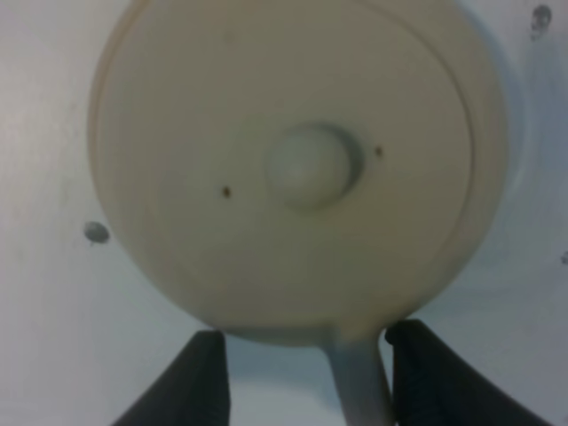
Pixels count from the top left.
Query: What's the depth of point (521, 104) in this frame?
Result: 157 mm or so.
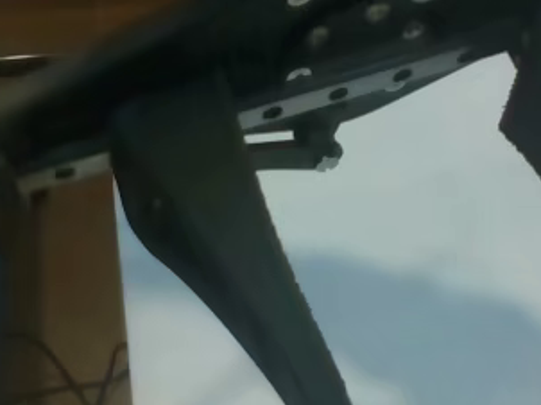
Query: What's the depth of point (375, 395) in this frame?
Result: 510 mm or so.
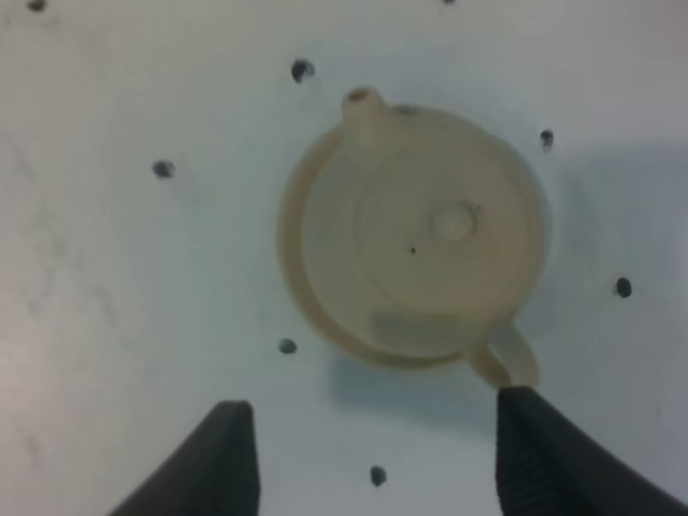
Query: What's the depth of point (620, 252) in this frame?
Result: 286 mm or so.
